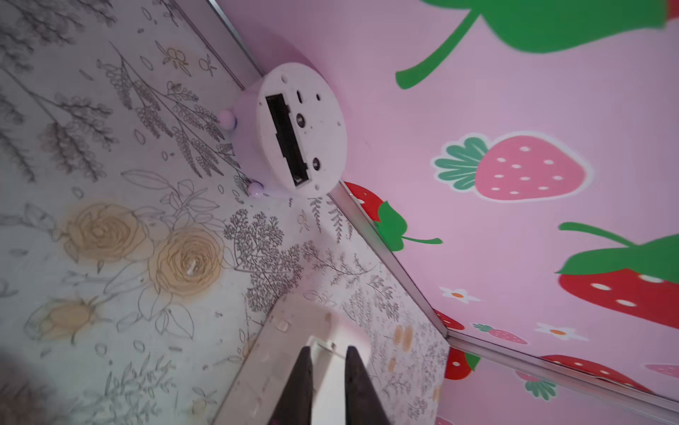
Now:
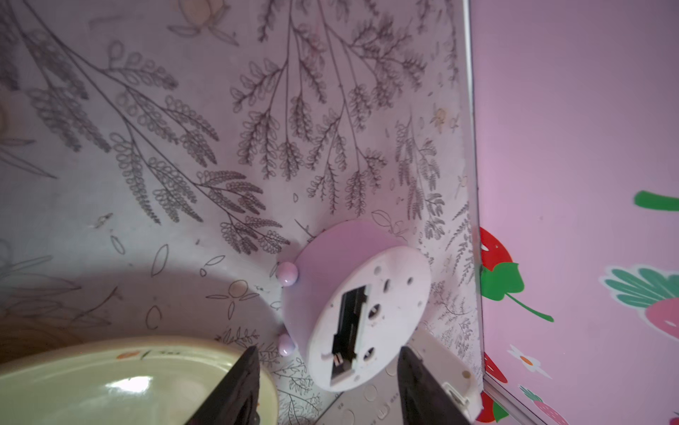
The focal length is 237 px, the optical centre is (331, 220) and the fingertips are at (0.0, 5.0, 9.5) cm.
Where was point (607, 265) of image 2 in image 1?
[429, 159]
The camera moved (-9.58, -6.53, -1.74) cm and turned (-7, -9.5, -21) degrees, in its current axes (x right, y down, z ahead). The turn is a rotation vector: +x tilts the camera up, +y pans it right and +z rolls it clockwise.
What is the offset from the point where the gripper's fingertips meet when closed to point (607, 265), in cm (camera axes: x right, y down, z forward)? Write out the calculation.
Match in image 1: (429, 159)
Lens distortion: small
Without the rotation = (429, 159) rotated by (7, 9.5, 21) degrees = (506, 173)
Parallax in x = 506 - 607 = -101 px
Pixels from centre = 506 - 331 = 175 px
Depth = (focal length × move right - pixels from centre × move ahead) / parallax = (237 × (-9.58) - 175 × (-1.74)) / (-101) = (-2270.46 - (-304.5)) / (-101) = -1965.96 / (-101) = 19.5 cm
Right of the camera ≈ 22.7 cm
Down from the camera ≈ 3.4 cm
Offset = (right, down, depth) - fingertips = (22.7, 3.4, 19.5) - (0.0, 5.0, 9.5) = (22.7, -1.6, 10.0) cm
Is that point where the fingertips would close? no
